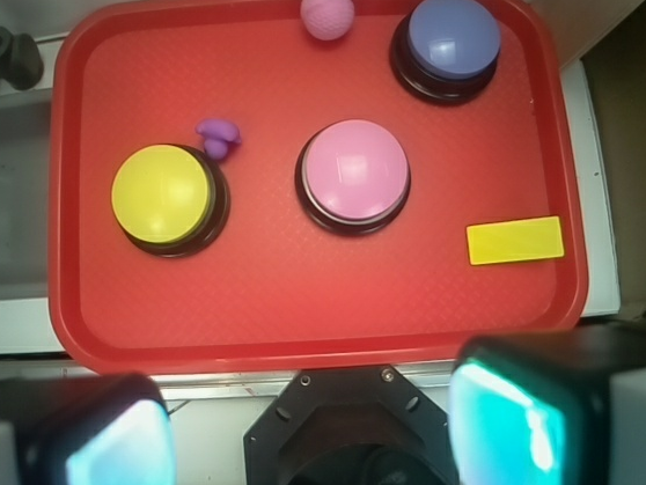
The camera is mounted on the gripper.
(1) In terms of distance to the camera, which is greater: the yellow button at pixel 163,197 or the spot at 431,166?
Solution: spot at 431,166
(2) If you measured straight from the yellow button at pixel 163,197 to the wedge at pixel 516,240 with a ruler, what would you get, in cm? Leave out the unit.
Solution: 25.9
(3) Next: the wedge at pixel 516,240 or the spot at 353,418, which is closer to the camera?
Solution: spot at 353,418
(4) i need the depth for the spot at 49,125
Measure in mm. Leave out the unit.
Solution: 307
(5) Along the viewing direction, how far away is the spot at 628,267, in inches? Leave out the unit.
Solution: 11.8
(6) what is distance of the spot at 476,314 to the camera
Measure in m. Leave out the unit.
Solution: 0.295
